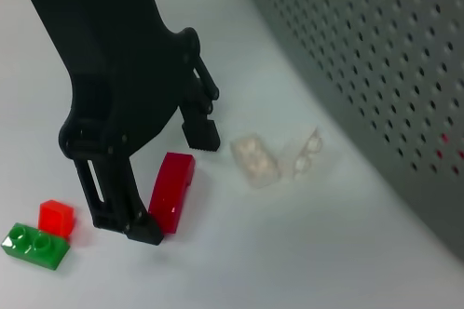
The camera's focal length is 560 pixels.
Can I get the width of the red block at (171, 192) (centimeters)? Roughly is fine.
Looks like 2 centimeters.

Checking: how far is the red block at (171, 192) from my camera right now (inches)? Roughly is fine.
That's 12 inches.

